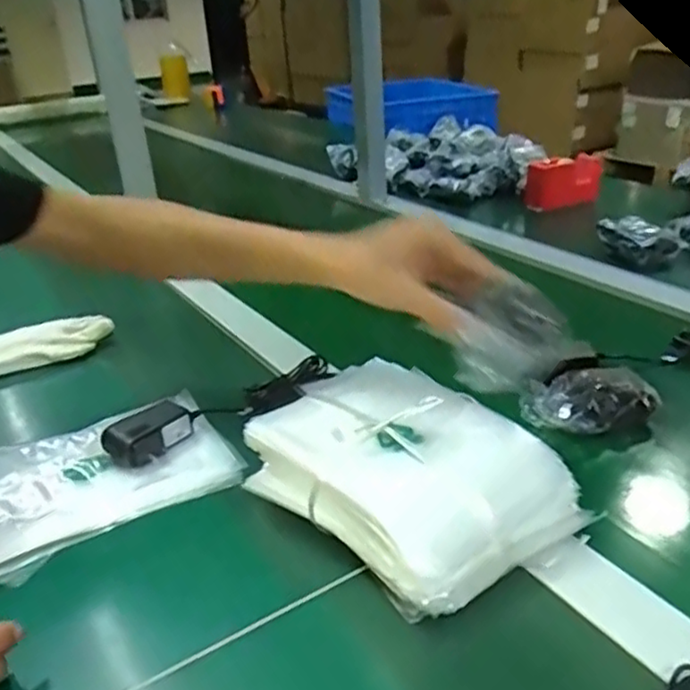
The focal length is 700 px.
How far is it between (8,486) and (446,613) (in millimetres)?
386

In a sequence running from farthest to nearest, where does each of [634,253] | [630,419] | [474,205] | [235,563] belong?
1. [474,205]
2. [634,253]
3. [630,419]
4. [235,563]

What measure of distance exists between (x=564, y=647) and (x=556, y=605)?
1.11 inches

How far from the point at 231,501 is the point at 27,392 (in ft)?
1.17

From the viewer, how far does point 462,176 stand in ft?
4.38

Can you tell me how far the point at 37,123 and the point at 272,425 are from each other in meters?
2.38

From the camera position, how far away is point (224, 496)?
0.57 m

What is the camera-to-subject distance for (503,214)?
137.4cm

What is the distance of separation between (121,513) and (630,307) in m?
0.64

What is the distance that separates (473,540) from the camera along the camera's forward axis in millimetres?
463

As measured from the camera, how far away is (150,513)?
56.0 centimetres

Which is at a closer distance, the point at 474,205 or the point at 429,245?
the point at 429,245

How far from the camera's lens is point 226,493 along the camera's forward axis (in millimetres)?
569

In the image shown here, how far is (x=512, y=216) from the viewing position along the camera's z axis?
54.20 inches

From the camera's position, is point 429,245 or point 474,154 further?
point 474,154

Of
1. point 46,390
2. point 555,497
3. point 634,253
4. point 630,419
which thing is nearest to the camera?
point 555,497

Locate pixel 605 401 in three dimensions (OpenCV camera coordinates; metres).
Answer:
(0.238, 0.052, 0.637)

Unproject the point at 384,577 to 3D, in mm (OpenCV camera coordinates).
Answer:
(26, 152, 455)

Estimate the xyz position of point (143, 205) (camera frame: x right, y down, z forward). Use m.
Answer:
(-0.185, -0.128, 0.641)

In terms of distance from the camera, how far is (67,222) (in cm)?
63.8

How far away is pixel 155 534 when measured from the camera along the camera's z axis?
0.55 m

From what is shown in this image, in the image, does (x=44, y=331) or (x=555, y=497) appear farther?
(x=44, y=331)

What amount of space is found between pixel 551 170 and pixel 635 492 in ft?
2.49
